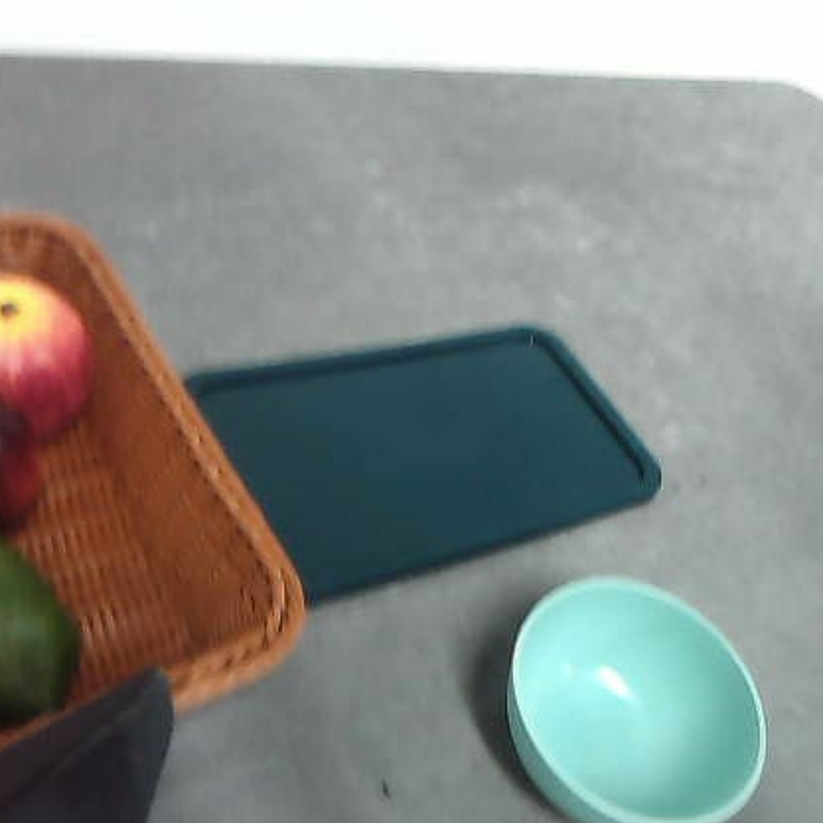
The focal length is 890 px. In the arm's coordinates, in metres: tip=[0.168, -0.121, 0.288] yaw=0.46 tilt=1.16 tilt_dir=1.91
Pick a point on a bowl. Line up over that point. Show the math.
Bowl: at (638, 731)
Spot straight below the gripper: below the image
Gap right in the image ≈ 0.139 m
Gap up in the image ≈ 0.157 m
Image right, in the arm's axes = (cos(yaw), sin(yaw)) = (cos(0.46), sin(0.46)) = (0.896, 0.444)
Image up, in the arm's axes = (-sin(yaw), cos(yaw)) = (-0.444, 0.896)
Move = gap right × image right + gap up × image up = 0.139 × (0.896, 0.444) + 0.157 × (-0.444, 0.896) = (0.055, 0.202) m
Goal = tip + move = (0.168, -0.121) + (0.055, 0.202) = (0.223, 0.081) m
Length of the move = √(0.055² + 0.202²) = 0.209 m
Already lined up (within 0.02 m)? 0.209 ≥ 0.02, so no
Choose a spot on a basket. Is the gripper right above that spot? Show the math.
Basket: at (147, 533)
Spot straight below the gripper: below the image
Gap right in the image ≈ -0.109 m
Gap up in the image ≈ 0.213 m
Image right, in the arm's axes = (cos(yaw), sin(yaw)) = (cos(0.46), sin(0.46)) = (0.896, 0.444)
Image up, in the arm's axes = (-sin(yaw), cos(yaw)) = (-0.444, 0.896)
Move = gap right × image right + gap up × image up = -0.109 × (0.896, 0.444) + 0.213 × (-0.444, 0.896) = (-0.192, 0.142) m
Goal = tip + move = (0.168, -0.121) + (-0.192, 0.142) = (-0.024, 0.021) m
Length of the move = √((-0.192)² + 0.142²) = 0.239 m
Lined up (within 0.02 m)? 0.239 ≥ 0.02, so no
